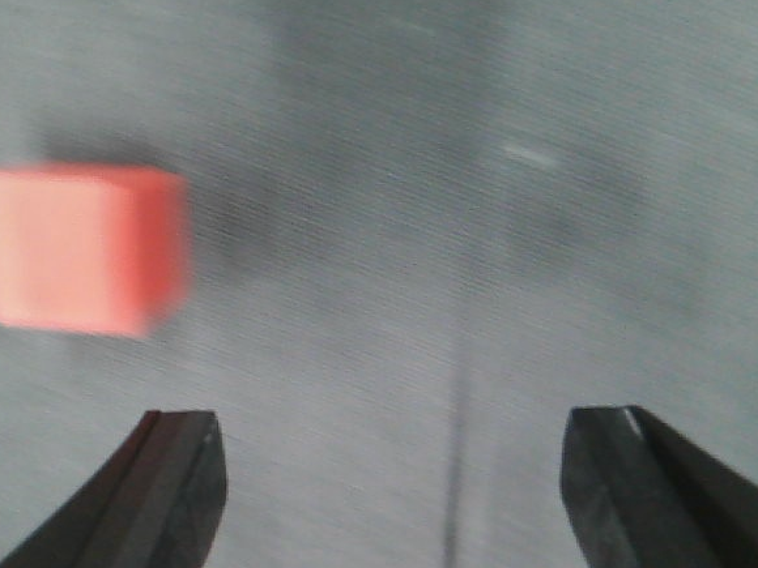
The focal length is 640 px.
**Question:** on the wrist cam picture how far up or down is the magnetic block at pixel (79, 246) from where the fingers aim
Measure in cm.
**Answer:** You need 2 centimeters up.

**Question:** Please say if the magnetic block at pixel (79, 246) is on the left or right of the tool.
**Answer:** Confirmed: left.

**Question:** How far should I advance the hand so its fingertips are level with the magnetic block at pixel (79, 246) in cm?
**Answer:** About 5 centimeters.

